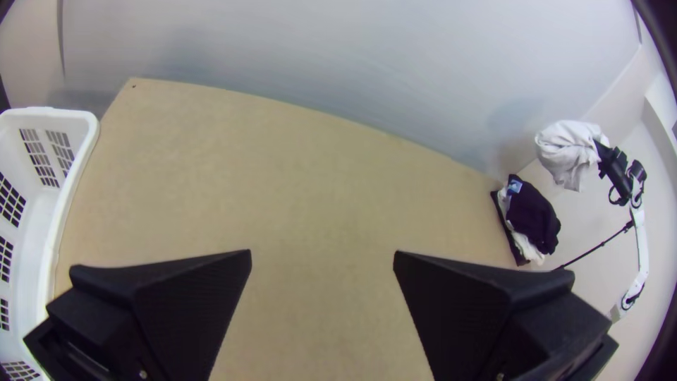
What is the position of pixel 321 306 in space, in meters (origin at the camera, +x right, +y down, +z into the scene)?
(0.001, 0.141, 0.286)

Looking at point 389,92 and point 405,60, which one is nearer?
point 405,60

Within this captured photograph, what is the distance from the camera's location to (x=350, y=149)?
0.458 meters

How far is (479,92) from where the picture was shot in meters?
0.569

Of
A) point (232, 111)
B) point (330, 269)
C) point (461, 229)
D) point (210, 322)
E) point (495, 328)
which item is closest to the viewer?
point (495, 328)

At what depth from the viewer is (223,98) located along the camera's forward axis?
15.44 inches

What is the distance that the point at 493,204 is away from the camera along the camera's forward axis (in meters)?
0.650

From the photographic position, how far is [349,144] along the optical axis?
0.465 meters

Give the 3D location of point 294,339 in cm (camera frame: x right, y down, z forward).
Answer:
(-3.2, 17.0, 25.1)

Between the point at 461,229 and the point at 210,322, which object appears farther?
the point at 461,229

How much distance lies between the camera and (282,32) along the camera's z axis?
43.0cm

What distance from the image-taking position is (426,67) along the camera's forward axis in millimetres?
514

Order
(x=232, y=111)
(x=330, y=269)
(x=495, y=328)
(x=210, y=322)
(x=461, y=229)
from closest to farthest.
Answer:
(x=495, y=328), (x=210, y=322), (x=330, y=269), (x=232, y=111), (x=461, y=229)

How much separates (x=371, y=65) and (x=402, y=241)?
40.8 centimetres

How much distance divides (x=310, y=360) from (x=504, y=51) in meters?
0.800

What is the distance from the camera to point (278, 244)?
30.6 cm

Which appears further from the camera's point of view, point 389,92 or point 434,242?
point 389,92

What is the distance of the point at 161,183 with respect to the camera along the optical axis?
0.274m

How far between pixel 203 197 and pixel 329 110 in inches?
17.57

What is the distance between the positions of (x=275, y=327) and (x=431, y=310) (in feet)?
0.752

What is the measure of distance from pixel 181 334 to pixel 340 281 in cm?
28.2

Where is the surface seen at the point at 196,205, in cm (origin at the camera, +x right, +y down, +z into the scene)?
(-16.0, 1.3, 28.2)

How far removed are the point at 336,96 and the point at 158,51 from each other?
471 mm
